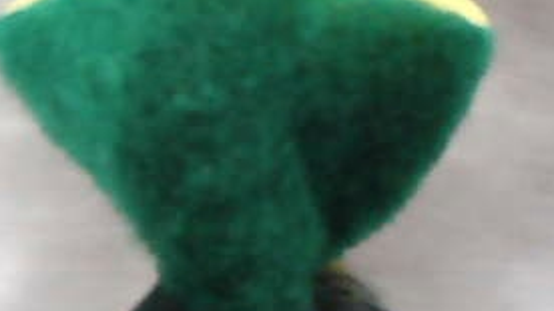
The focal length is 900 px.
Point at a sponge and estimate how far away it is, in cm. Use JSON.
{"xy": [261, 89], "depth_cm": 9.9}
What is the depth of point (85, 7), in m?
0.103
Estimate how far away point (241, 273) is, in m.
0.098
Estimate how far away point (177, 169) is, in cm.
9.8
